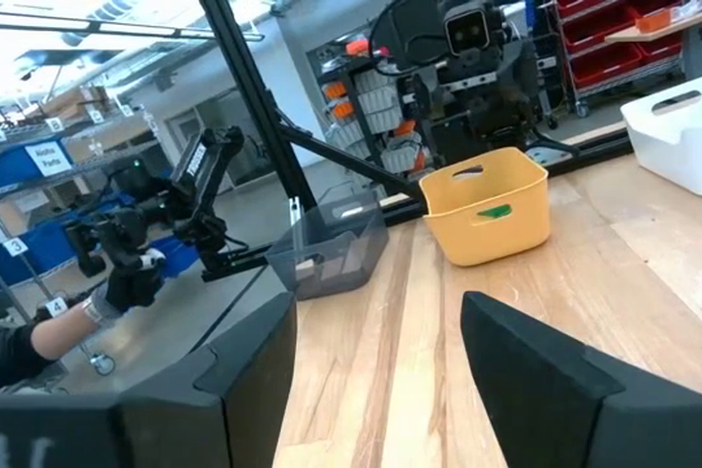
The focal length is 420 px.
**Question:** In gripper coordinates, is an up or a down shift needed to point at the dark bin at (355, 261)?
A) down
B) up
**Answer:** A) down

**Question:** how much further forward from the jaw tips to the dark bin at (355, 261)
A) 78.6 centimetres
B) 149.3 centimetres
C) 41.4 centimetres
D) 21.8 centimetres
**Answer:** C) 41.4 centimetres

